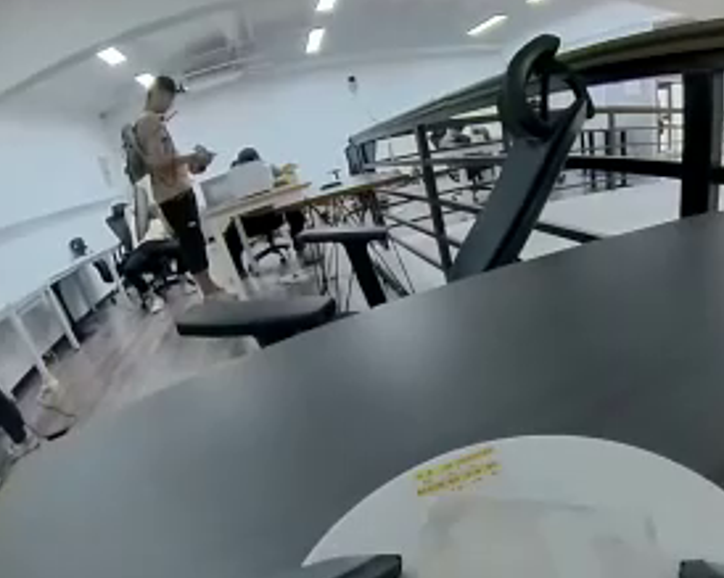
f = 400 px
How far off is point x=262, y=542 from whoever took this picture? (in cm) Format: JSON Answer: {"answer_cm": 16.8}
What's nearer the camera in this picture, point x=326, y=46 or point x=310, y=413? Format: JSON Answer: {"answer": "point x=310, y=413"}
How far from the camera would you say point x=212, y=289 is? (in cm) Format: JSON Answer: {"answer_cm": 364.9}
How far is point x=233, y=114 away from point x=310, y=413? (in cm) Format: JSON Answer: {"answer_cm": 798.4}
